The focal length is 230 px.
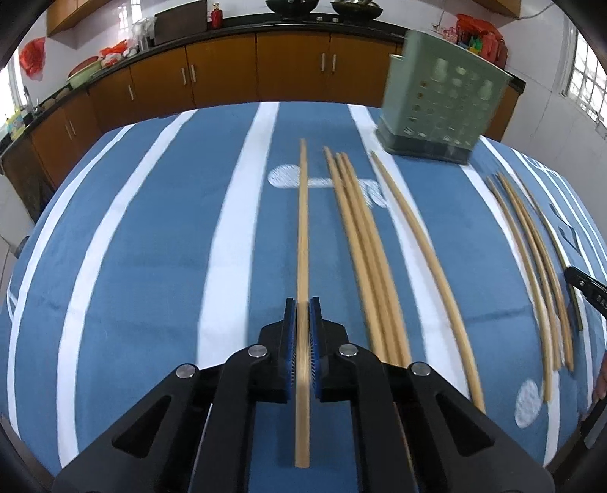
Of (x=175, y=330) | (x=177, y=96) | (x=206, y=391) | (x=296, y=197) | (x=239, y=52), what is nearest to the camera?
(x=206, y=391)

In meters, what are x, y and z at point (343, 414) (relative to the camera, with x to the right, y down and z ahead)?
(0.020, 0.085, 0.095)

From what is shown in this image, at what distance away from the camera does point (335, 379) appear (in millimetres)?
67

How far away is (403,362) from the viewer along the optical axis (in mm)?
108

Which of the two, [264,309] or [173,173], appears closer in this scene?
[264,309]

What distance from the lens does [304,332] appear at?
0.12 metres

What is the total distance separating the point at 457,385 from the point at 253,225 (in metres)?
0.17

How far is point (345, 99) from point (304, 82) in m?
0.26

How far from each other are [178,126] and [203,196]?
0.18 meters

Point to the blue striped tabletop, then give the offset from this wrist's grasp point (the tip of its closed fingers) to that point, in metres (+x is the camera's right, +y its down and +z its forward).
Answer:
[151,247], offset (-0.113, -0.034, 0.019)

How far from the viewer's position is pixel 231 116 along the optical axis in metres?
0.28

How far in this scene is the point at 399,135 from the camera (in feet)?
0.71

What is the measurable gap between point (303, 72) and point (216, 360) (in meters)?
1.34

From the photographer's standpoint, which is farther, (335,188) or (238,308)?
(335,188)

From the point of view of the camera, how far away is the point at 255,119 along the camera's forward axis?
268mm

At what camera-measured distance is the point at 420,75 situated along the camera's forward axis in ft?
0.50

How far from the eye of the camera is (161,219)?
165 mm

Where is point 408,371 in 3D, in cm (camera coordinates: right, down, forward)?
(3.5, 4.2, 6.4)
